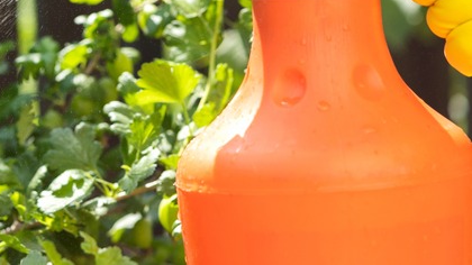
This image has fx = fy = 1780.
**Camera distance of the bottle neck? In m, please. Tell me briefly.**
The bottle neck appears at a camera distance of 0.876 m.

